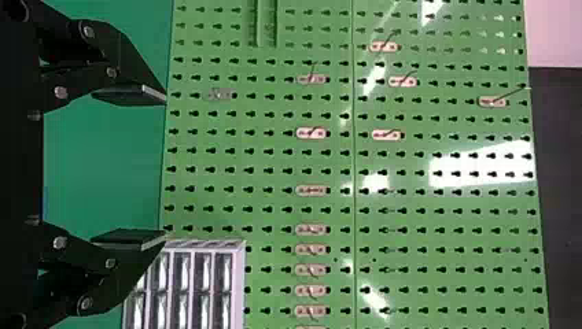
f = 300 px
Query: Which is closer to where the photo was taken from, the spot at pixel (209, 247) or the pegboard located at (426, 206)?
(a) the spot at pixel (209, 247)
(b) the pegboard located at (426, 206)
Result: a
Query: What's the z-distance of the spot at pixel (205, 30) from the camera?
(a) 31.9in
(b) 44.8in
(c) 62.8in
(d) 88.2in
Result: a
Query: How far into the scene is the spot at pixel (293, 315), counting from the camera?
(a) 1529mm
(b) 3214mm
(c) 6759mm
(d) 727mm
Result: d
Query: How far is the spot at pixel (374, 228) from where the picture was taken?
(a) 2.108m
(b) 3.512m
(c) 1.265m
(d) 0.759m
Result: d
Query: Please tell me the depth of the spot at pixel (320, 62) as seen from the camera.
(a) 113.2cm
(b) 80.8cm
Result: b
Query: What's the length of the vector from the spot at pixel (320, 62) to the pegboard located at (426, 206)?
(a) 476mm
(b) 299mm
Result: a
